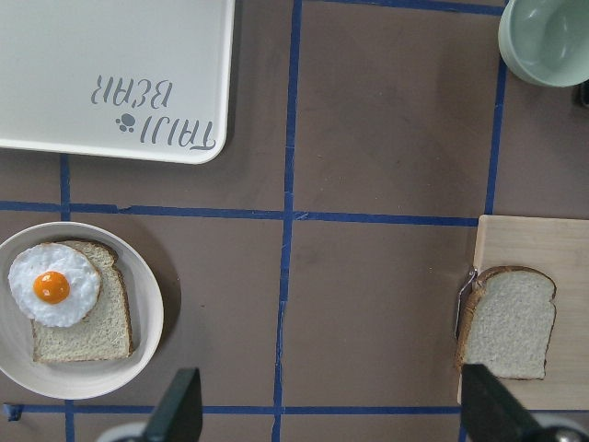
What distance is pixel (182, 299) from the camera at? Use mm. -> 489 millimeters
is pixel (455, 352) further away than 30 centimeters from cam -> Yes
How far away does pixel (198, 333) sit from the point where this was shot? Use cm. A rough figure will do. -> 50 centimeters
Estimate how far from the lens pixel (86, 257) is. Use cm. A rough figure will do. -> 45 centimeters
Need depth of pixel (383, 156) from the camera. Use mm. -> 484 millimeters
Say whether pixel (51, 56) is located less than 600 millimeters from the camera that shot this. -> Yes
